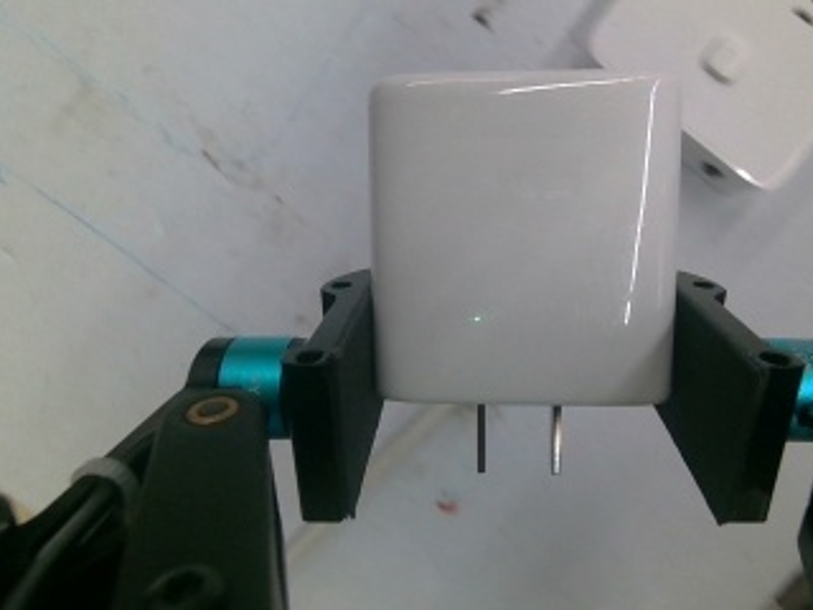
Edge to edge, the white charger block spans fifty millimetres.
Between the power strip and the white charger block, the lens is nearest to the white charger block.
